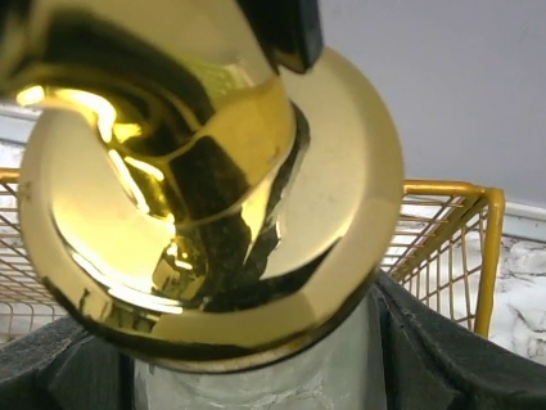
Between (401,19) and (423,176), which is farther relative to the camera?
(423,176)

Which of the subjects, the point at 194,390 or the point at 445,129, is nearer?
the point at 194,390

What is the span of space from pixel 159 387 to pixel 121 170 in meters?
0.06

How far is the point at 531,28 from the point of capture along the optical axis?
0.22 m

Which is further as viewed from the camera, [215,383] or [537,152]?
[537,152]

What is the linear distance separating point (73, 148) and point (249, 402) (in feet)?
0.20

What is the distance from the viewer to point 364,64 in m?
0.27

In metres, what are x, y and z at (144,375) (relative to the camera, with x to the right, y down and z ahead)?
(-0.026, 0.035, 0.103)

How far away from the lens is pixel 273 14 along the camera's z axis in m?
0.05

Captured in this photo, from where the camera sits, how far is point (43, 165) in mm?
62

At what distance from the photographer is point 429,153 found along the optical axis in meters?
0.35

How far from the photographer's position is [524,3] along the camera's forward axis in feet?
0.69

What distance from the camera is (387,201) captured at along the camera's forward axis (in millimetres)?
65

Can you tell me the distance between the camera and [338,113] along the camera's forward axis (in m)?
0.07

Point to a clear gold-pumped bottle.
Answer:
(213, 133)

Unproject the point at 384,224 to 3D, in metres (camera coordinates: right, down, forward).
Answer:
(0.014, 0.002, 0.064)

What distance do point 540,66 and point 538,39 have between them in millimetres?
21

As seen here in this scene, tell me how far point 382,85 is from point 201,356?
250 mm
